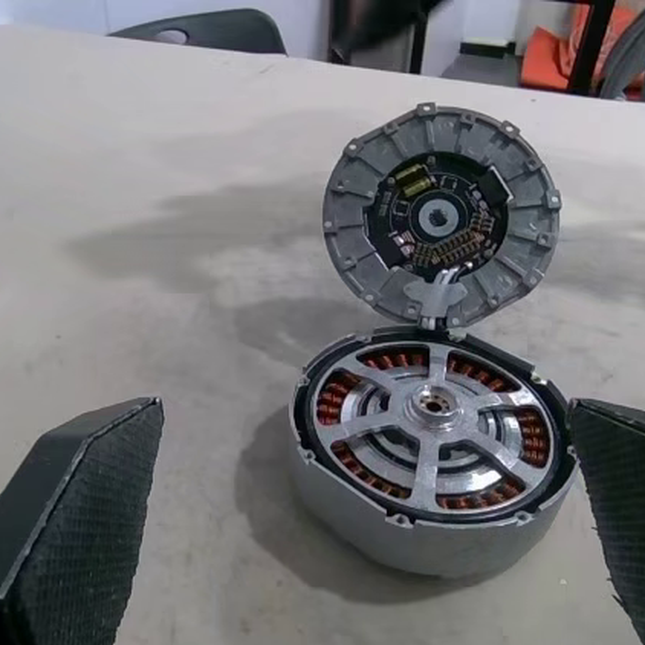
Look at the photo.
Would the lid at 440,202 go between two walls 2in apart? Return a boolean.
false
